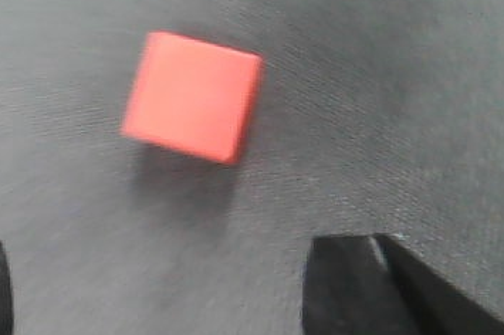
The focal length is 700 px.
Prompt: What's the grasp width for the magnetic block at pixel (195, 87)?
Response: 1.4 in

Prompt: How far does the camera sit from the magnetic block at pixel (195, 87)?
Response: 8.5 in

